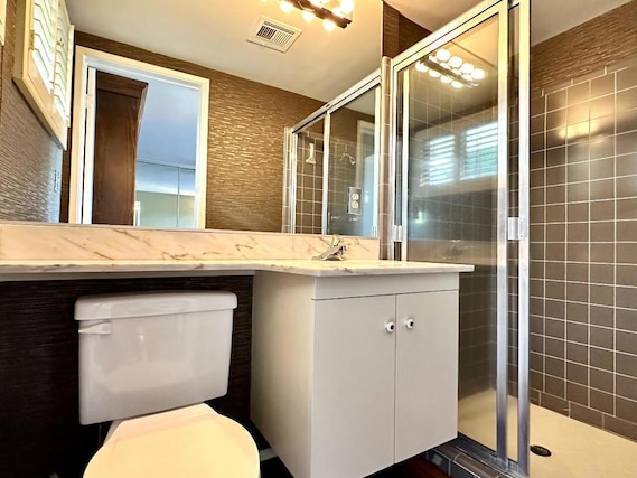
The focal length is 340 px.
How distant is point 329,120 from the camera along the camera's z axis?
5.57 feet

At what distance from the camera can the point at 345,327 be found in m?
1.02

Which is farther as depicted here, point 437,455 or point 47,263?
point 437,455

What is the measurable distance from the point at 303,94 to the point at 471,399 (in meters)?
1.52

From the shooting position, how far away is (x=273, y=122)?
4.96 feet

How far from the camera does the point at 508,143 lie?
127 cm

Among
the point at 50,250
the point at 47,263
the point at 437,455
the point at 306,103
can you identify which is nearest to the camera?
the point at 47,263

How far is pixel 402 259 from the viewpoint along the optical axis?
5.71 ft

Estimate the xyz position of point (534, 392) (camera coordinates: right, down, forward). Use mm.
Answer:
(1328, 940, 2061)

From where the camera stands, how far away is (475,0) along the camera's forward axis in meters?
1.79

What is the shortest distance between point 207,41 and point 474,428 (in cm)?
190

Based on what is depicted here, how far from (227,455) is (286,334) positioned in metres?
0.39

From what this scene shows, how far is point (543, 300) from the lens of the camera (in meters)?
2.07

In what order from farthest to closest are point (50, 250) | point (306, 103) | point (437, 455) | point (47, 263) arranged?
point (306, 103) → point (437, 455) → point (50, 250) → point (47, 263)

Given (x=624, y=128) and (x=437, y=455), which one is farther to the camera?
(x=624, y=128)

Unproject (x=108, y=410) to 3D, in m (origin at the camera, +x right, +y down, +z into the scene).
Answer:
(-0.59, 0.48, 0.99)

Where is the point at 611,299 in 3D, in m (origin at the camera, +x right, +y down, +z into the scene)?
(1.56, 0.32, 1.77)

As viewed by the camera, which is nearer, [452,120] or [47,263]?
[47,263]

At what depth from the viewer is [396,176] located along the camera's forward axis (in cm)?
180

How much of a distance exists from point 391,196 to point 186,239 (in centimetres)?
103

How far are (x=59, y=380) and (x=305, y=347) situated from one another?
82 cm

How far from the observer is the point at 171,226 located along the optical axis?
50.8 inches

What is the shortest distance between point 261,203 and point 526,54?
3.79 ft
